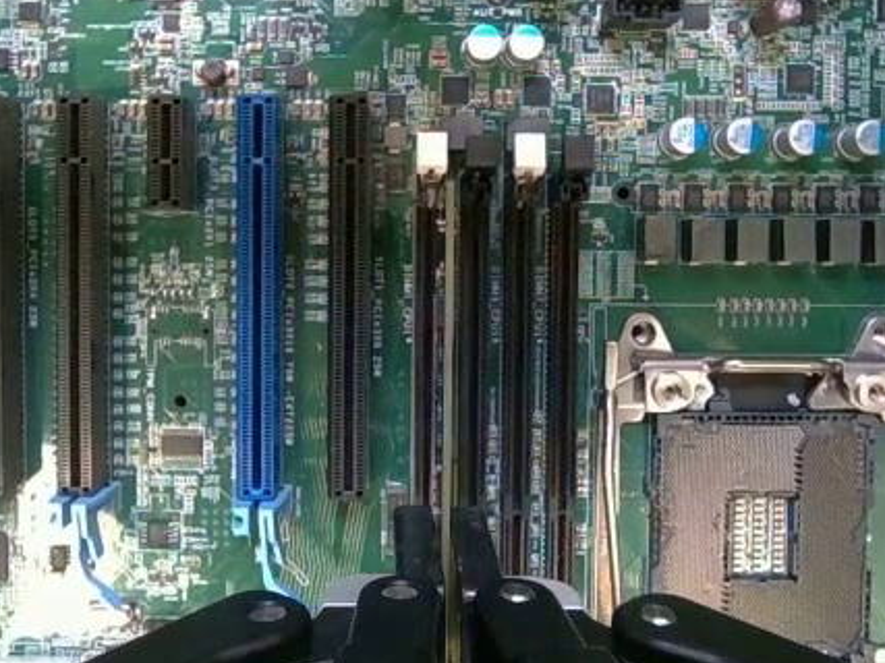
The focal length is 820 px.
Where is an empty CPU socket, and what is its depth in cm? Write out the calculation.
Location: (761, 502)
Edge pixels: (653, 515), (864, 534)
Span in the image = sqrt((864 - 653)**2 + (534 - 515)**2) = 212 px
True span ~ 5.0 cm
Depth = focal length * true span / span in the image = 820 * 5.0 / 212 = 19.3 cm
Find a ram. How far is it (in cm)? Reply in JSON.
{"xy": [454, 398], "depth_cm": 18.7}
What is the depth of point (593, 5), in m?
0.19
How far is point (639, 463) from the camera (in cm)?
18.8
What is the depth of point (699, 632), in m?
0.10
